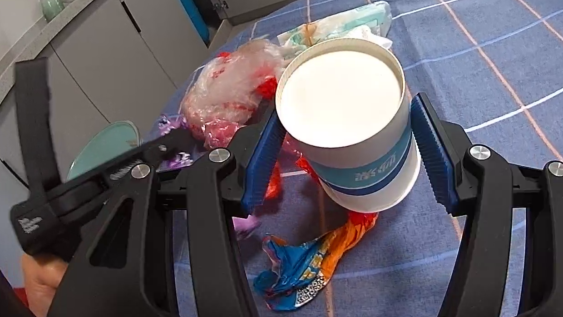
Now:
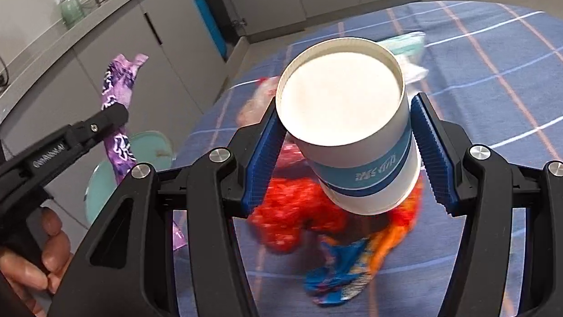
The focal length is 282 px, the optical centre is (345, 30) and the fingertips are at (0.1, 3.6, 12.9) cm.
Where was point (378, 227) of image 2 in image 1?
[334, 226]
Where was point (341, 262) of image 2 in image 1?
[289, 265]
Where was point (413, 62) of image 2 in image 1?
[378, 34]
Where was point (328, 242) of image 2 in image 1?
[275, 242]
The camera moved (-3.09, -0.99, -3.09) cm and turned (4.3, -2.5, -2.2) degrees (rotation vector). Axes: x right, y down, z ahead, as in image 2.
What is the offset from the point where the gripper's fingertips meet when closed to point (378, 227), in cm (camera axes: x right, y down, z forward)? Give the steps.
In image 1: (334, 226)
Lens distortion: too large to triangulate
Estimated depth: about 18.6 cm
Right of the camera: about 2.7 cm
Down from the camera: about 15.9 cm
Offset = (right, down, depth) - fingertips = (2.7, 15.9, 18.6) - (0.1, 3.6, 12.9) = (2.6, 12.3, 5.7) cm
Is that point where the fingertips would close? no
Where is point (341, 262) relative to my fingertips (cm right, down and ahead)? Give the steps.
In image 1: (289, 265)
Lens distortion: too large to triangulate
Estimated depth: about 14.2 cm
Right of the camera: about -0.3 cm
Down from the camera: about 15.7 cm
Offset = (right, down, depth) - fingertips = (-0.3, 15.7, 14.2) - (0.1, 3.6, 12.9) = (-0.4, 12.1, 1.3) cm
Is that point where the fingertips would close? no
